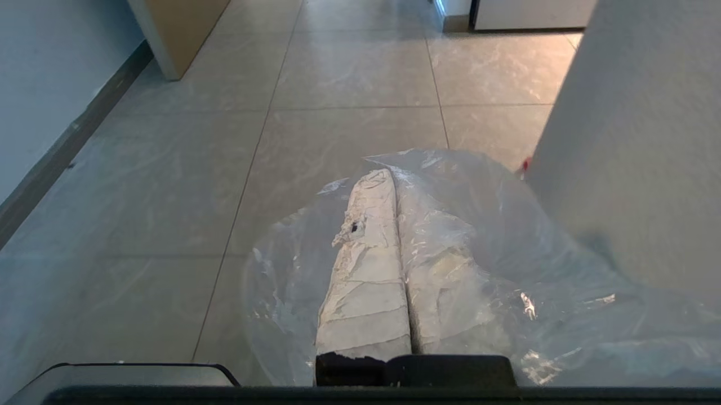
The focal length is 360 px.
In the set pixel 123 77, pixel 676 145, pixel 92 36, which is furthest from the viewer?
pixel 123 77

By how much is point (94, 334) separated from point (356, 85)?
43.33 inches

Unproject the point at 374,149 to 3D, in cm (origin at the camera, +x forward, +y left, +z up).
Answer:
(112.8, -4.4, 17.0)

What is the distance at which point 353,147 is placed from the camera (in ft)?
3.744

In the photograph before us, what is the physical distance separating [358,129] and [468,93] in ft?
1.455

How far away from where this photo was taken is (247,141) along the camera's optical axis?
118.1 cm

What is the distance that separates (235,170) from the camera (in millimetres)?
1092

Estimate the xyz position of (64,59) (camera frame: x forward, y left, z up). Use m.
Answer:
(1.138, 0.941, 0.460)

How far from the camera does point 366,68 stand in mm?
1450

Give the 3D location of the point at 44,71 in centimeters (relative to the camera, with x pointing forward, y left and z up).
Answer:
(107.1, 94.6, 39.7)

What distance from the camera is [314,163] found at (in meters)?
1.097

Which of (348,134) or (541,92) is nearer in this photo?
(348,134)

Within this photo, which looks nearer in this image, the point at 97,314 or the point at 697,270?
the point at 697,270

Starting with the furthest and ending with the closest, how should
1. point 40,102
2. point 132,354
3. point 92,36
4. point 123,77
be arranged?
point 123,77 > point 92,36 > point 40,102 > point 132,354

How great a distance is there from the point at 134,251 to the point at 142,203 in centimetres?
16.6

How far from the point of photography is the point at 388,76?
1.406 meters

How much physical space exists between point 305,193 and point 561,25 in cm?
140.6

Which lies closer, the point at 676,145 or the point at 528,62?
the point at 676,145

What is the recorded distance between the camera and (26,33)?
1.016 meters

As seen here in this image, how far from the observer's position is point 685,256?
0.323m

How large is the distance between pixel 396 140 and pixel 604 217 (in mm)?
770

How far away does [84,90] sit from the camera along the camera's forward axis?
121.3 cm

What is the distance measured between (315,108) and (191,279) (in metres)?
0.717
